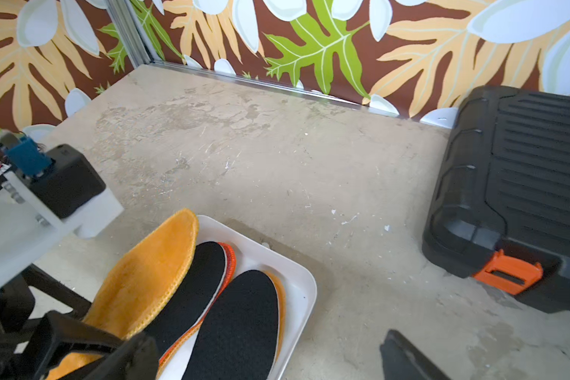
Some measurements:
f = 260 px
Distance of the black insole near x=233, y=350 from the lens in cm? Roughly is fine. 25 centimetres.
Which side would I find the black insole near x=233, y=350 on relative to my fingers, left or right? Left.
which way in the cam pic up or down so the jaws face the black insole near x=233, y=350 Down.
